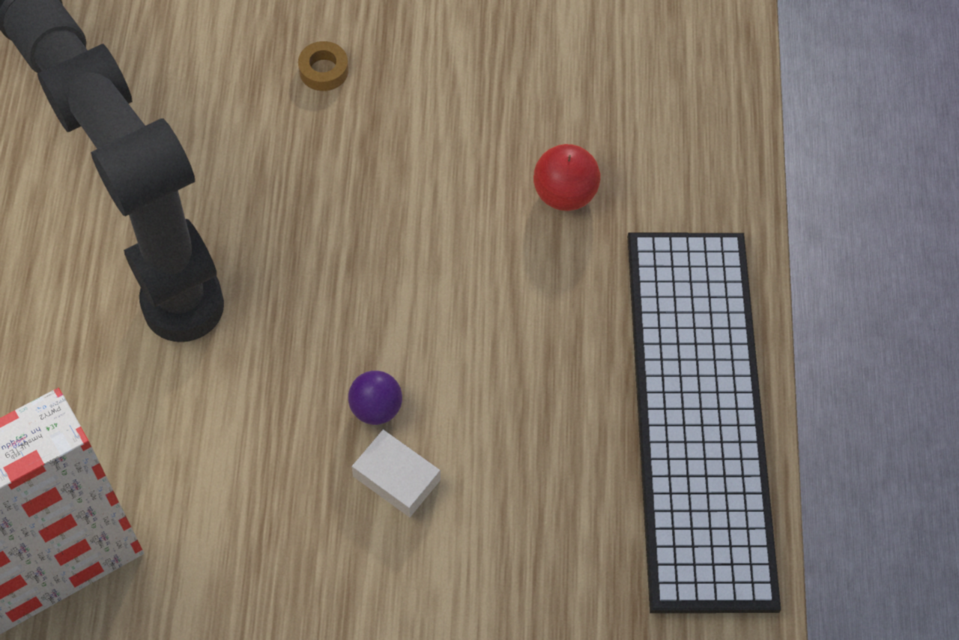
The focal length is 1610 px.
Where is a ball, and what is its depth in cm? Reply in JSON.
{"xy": [374, 397], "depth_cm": 165.6}
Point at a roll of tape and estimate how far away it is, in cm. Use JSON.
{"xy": [327, 77], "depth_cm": 188.0}
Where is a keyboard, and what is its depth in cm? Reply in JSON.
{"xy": [700, 426], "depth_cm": 169.3}
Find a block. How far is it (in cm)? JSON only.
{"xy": [396, 473], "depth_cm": 164.6}
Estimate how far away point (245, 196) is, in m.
1.825
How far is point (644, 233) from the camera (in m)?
1.799
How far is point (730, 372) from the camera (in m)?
1.720
